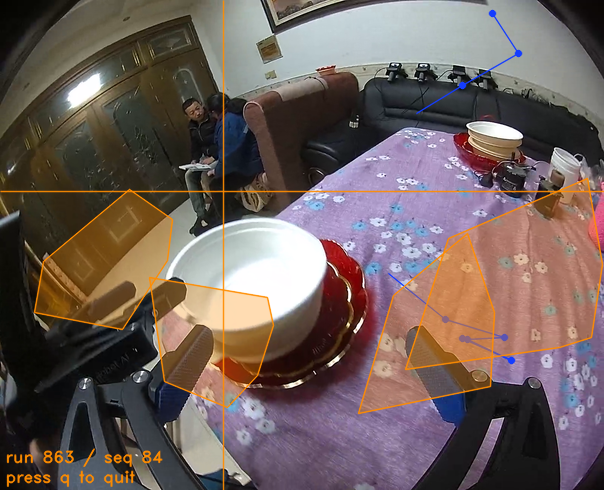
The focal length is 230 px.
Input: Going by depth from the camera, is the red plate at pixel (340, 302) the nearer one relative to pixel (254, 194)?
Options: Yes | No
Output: Yes
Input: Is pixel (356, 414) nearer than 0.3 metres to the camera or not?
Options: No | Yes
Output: Yes
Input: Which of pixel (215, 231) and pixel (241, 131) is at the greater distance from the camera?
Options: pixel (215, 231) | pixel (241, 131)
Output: pixel (241, 131)
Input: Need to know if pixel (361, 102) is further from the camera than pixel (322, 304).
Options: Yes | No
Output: Yes
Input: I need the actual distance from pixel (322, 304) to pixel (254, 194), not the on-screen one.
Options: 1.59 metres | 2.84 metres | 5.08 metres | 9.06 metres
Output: 1.59 metres
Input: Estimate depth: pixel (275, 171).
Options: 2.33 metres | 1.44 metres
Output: 1.44 metres
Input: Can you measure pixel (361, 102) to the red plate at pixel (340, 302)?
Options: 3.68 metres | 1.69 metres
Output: 1.69 metres
